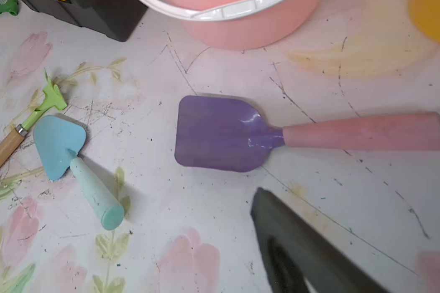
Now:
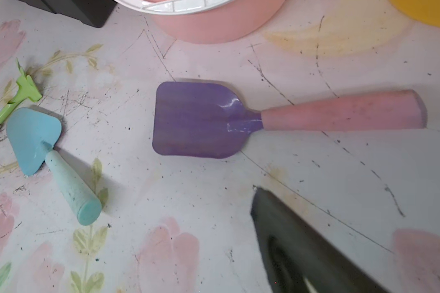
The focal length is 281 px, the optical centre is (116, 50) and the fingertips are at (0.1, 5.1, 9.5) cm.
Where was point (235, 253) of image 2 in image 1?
[256, 266]
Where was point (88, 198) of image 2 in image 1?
[111, 204]
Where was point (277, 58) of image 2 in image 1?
[299, 77]
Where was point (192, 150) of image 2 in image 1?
[213, 163]
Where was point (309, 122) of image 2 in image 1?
[331, 140]
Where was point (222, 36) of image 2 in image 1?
[246, 50]
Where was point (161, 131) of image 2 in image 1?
[183, 143]
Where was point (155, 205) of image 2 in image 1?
[176, 215]
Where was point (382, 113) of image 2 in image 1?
[405, 134]
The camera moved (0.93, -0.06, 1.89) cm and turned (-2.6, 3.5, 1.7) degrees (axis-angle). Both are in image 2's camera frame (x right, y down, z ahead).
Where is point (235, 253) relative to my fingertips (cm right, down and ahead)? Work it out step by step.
Match in image 1: (256, 266)
Lens distortion: small
Corrected for the turn = (256, 266) rotated by (2.6, -3.5, -1.7) degrees = (237, 237)
Shift in y = 237 - 253 = -16 px
Pixels from centre = 237 - 50 = 187 px
Depth = (focal length * move down - pixels from centre * move ahead) / shift = (281 * (-0.06) - 187 * 1.89) / (-16) = (-16.86 - 353.43) / (-16) = -370.29 / (-16) = 23.1 cm
Right of the camera ~ 9.8 cm
Down from the camera ~ 15.6 cm
Offset = (right, down, depth) - fingertips = (9.8, 15.6, 23.1) - (0.1, 5.1, 9.5) = (9.7, 10.5, 13.6) cm
Between the fingers? no
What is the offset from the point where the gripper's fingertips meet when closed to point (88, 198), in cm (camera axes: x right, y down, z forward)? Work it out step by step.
Match in image 1: (111, 204)
Lens distortion: small, but non-square pixels can throw off triangulation
Depth ~ 26.5 cm
Right of the camera ~ -2.7 cm
Down from the camera ~ 13.1 cm
Offset = (right, down, depth) - fingertips = (-2.7, 13.1, 26.5) - (0.1, 5.1, 9.5) = (-2.8, 8.0, 17.0) cm
Between the fingers? no
